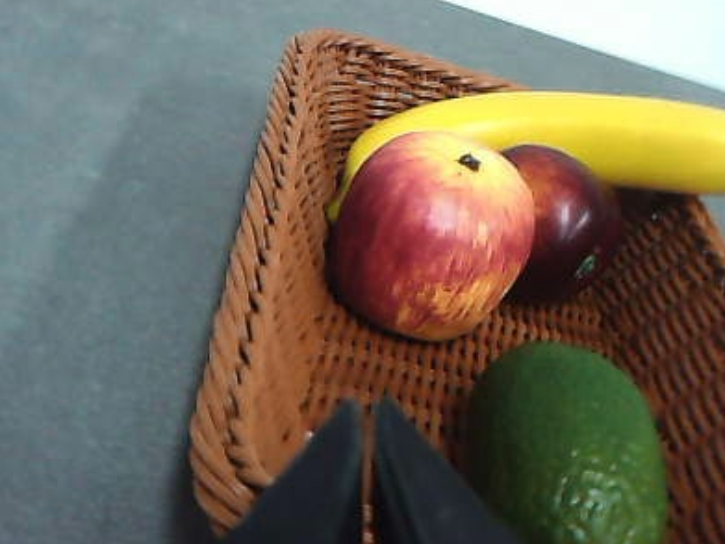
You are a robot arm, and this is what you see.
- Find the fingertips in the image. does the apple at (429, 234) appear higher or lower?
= higher
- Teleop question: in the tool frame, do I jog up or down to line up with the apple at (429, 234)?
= down
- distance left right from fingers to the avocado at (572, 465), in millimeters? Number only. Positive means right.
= 52
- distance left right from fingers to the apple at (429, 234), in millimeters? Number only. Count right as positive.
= 19
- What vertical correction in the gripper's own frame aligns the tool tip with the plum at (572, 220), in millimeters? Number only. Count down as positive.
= 46
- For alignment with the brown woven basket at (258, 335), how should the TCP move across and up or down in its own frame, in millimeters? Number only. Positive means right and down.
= [-29, 32]
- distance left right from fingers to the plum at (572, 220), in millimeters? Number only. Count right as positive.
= 80
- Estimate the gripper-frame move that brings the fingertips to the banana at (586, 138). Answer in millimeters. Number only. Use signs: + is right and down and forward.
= [95, 24, 253]
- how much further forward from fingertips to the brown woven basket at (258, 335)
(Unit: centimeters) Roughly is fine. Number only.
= 9
